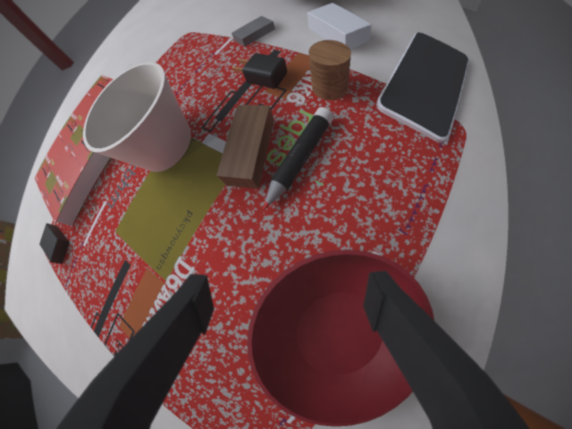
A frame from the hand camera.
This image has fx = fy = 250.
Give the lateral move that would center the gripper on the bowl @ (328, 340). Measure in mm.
Right by 30 millimeters
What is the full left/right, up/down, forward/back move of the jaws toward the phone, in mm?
Right by 139 millimeters, up by 126 millimeters, forward by 135 millimeters
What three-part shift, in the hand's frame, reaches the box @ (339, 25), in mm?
Right by 56 millimeters, up by 194 millimeters, forward by 174 millimeters
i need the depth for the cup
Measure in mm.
204 millimeters
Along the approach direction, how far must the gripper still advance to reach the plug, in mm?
148 millimeters
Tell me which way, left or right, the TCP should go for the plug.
Left
